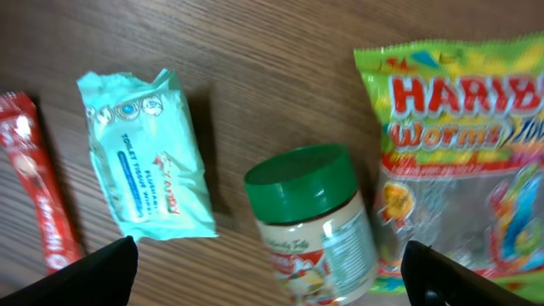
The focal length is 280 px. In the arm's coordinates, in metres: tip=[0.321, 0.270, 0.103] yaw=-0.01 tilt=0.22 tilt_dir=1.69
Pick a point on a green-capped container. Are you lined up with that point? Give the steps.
Green-capped container: at (301, 184)
Spot straight below the gripper: (272, 197)
Gap right in the picture ≈ 0.015 m
Gap up in the picture ≈ 0.008 m
Picture right, in the arm's axes = (cos(yaw), sin(yaw)) = (cos(-0.01), sin(-0.01)) = (1.000, -0.010)
Picture up, in the arm's axes = (-sin(yaw), cos(yaw)) = (0.010, 1.000)
Move = gap right × picture right + gap up × picture up = 0.015 × (1.000, -0.010) + 0.008 × (0.010, 1.000) = (0.015, 0.008) m
New position = tip + move = (0.321, 0.270) + (0.015, 0.008) = (0.336, 0.278) m
Distance to move = √(0.015² + 0.008²) = 0.017 m
Lined up (within 0.02 m)? 0.017 < 0.02, so yes
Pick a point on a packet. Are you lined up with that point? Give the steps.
Packet: at (146, 160)
Spot straight below the gripper: (272, 197)
Gap right in the picture ≈ -0.086 m
Gap up in the picture ≈ 0.010 m
Picture right, in the arm's axes = (cos(yaw), sin(yaw)) = (cos(-0.01), sin(-0.01)) = (1.000, -0.010)
Picture up, in the arm's axes = (-sin(yaw), cos(yaw)) = (0.010, 1.000)
Move = gap right × picture right + gap up × picture up = -0.086 × (1.000, -0.010) + 0.010 × (0.010, 1.000) = (-0.086, 0.011) m
New position = tip + move = (0.321, 0.270) + (-0.086, 0.011) = (0.235, 0.281) m
Distance to move = √((-0.086)² + 0.011²) = 0.087 m
Lined up (within 0.02 m)? 0.087 ≥ 0.02, so no
